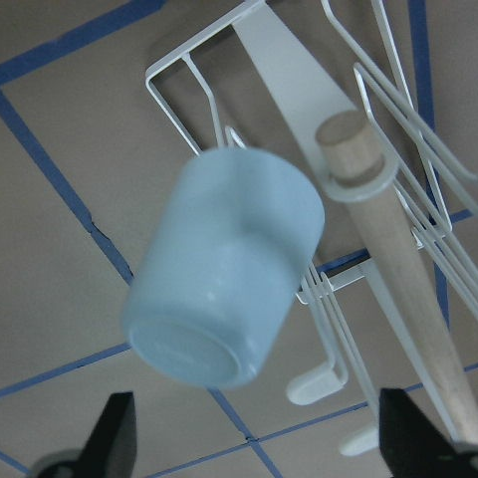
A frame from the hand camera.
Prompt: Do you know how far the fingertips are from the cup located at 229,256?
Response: approx. 0.061 m

